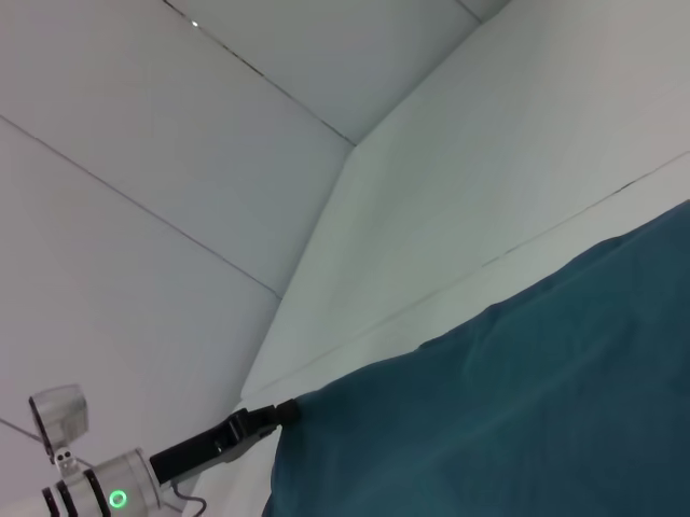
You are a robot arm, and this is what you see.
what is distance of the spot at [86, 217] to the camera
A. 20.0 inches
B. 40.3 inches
B
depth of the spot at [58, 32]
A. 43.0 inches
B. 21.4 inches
A
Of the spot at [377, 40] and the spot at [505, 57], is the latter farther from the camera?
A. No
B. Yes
A
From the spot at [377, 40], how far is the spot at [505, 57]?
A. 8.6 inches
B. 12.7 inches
B
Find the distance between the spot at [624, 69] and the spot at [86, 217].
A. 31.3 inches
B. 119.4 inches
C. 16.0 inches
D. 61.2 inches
A
